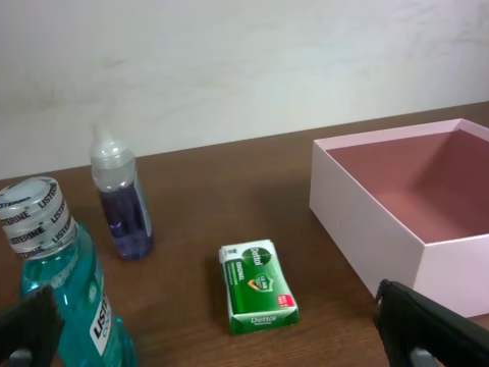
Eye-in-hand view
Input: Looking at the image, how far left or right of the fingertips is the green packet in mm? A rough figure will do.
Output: right by 34 millimeters
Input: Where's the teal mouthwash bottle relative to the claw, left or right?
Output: left
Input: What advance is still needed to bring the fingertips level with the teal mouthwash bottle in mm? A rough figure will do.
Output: 64 millimeters
